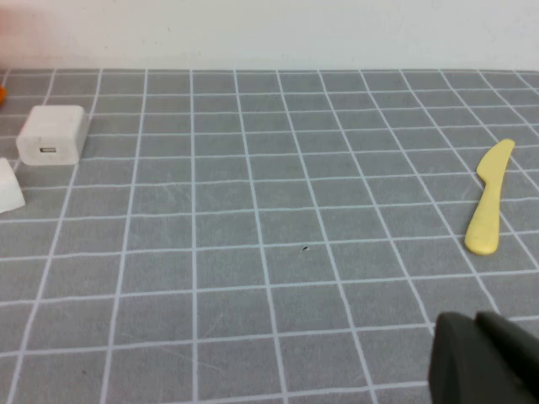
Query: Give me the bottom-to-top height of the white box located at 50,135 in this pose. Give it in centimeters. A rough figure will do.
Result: 3 cm
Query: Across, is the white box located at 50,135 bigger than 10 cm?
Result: no
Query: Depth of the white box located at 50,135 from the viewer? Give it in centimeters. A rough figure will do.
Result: 43 cm
